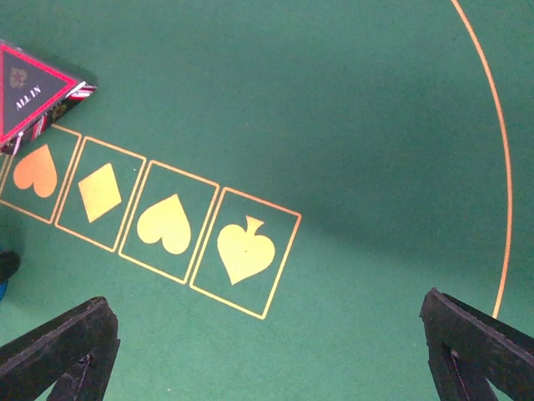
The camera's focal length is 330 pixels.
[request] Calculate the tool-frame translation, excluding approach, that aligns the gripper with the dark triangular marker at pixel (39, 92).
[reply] Left 13.0 cm, up 4.6 cm
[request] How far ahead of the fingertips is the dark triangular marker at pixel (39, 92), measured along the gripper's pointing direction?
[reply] 12.1 cm
